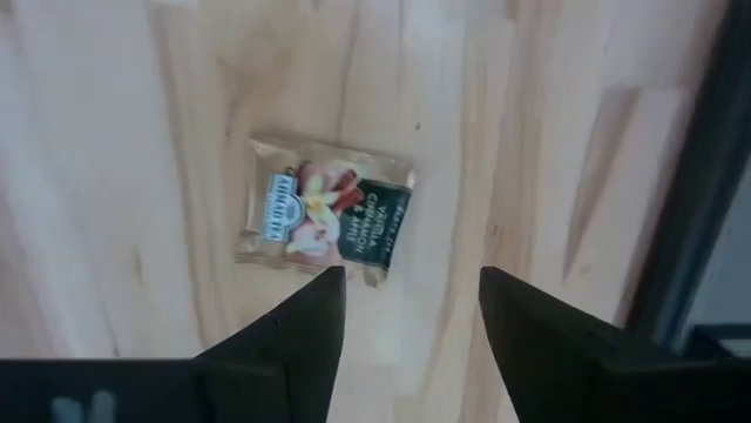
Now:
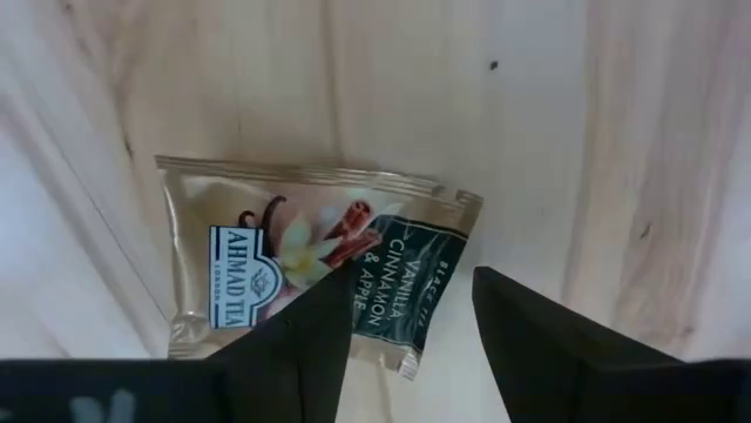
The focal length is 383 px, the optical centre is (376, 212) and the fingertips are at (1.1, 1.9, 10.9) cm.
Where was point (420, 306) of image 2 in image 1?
[387, 237]
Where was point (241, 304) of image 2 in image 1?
[279, 224]
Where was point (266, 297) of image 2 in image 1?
[294, 223]
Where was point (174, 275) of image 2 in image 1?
[245, 198]
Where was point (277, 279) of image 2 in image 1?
[301, 211]
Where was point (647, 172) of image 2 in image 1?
[493, 195]
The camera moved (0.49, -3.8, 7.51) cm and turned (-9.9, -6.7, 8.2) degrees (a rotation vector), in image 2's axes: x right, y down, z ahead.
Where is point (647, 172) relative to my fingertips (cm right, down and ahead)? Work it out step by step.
Match in image 1: (493, 195)
Lens distortion: small
With the camera's turn undone = (493, 195) rotated by (9.9, 6.7, -8.2) degrees = (539, 104)
Disparity in x = 539 - 647 = -108 px
Pixels from centre = 539 - 376 = 163 px
Depth = (focal length * move right - pixels from centre * move ahead) / disparity = (383 * 0.49 - 163 * 7.51) / (-108) = (187.67 - 1224.13) / (-108) = -1036.46 / (-108) = 9.6 cm
Right of the camera = (x - centre x) * depth / focal length = (647 - 376) * 9.6 / 383 = 6.8 cm
Down from the camera = (y - centre y) * depth / focal length = (172 - 212) * 9.6 / 383 = -1.0 cm
From the fingertips = (right, down, depth) - fingertips = (6.8, -1.0, 9.6) - (1.1, 1.9, 10.9) = (5.7, -2.9, -1.3) cm
Between the fingers? no
